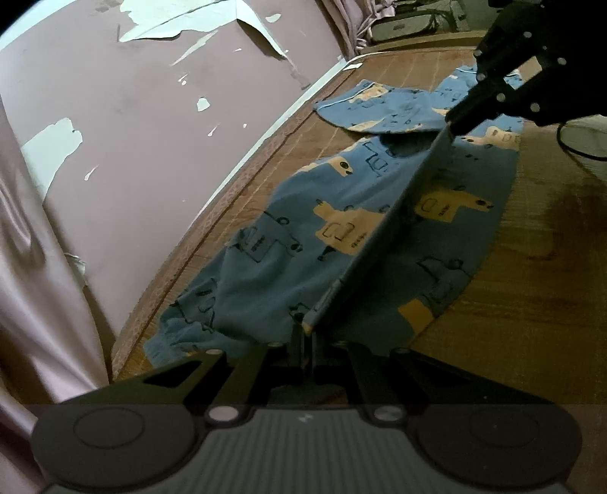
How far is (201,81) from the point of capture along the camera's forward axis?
0.398m

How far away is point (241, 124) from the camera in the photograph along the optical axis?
1.577 feet

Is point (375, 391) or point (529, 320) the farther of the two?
point (529, 320)

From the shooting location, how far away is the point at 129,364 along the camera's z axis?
9.93 inches

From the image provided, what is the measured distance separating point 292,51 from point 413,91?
0.370m

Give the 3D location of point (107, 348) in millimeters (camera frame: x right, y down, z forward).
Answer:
(-264, 111, 291)

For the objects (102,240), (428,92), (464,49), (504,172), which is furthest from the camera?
(464,49)

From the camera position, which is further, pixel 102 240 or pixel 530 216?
pixel 102 240

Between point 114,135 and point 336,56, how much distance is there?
70.6 cm

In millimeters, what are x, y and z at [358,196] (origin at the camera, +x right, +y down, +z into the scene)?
(39, -53, 221)

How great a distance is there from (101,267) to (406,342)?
377 millimetres

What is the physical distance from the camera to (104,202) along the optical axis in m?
0.309

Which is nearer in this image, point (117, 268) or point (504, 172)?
point (504, 172)

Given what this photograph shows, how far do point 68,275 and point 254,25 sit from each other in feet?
1.928

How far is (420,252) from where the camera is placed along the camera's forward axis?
0.189 m

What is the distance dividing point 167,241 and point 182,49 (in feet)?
1.118

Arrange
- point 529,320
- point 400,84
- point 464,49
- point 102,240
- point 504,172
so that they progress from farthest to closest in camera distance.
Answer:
point 464,49 > point 400,84 > point 102,240 > point 504,172 > point 529,320

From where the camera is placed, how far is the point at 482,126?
0.256 metres

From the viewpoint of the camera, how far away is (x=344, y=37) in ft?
2.232

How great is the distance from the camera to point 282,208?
0.734 ft

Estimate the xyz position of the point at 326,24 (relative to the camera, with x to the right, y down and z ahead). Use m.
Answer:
(0.054, -0.737, 0.649)

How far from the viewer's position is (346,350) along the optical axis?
10.3 cm

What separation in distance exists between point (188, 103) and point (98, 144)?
171 millimetres
